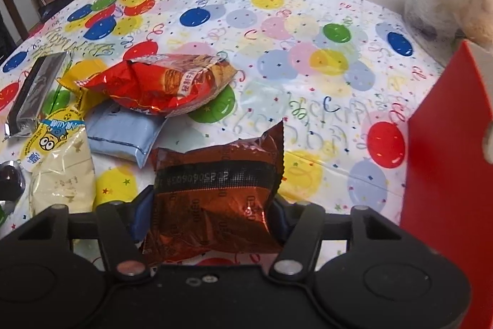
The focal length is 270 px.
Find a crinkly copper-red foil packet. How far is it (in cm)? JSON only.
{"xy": [216, 189], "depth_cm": 11.5}
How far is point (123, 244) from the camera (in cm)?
6.6
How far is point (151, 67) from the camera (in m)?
0.183
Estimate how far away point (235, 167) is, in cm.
12.0
